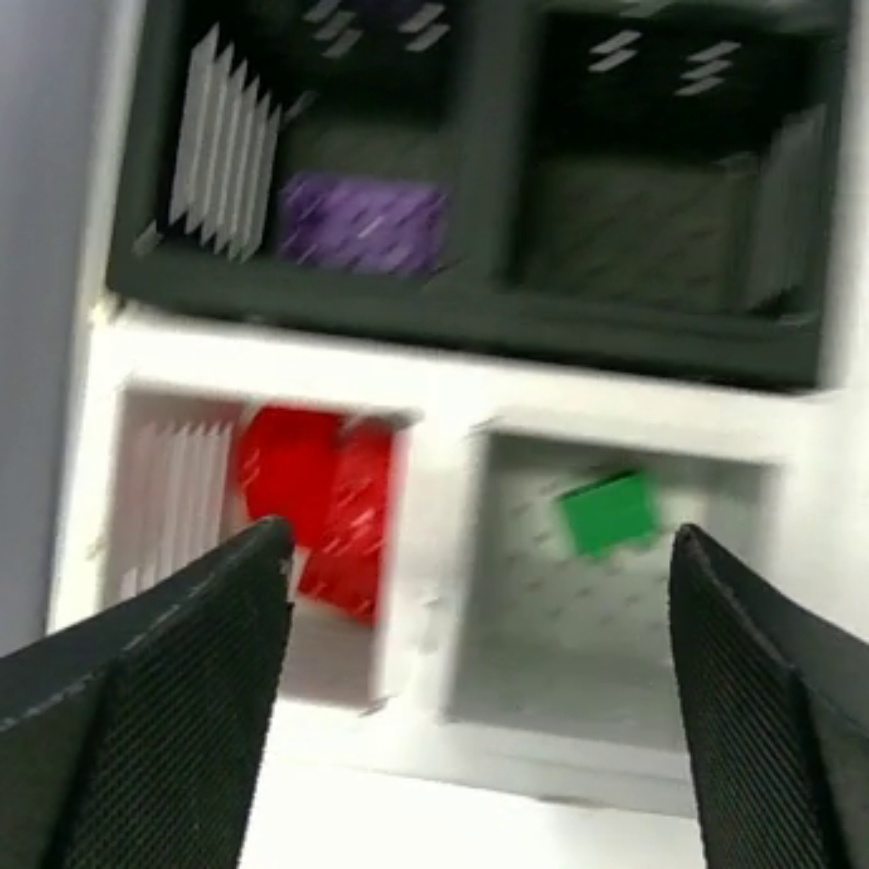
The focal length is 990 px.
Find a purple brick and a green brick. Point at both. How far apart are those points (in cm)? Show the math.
Purple brick: pixel (348, 225), depth: about 33.8 cm
Green brick: pixel (610, 515), depth: about 31.9 cm
Difference in the image plane: about 13.1 cm
Depth difference = 33.8 - 31.9 = 1.9 cm
Straight-line distance = sqrt(difference in the image plane^2 + depth difference^2) = sqrt(13.1^2 + 1.9^2) = 13.2 cm
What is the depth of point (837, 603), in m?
0.374
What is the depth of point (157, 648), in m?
0.096
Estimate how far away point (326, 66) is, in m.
0.313
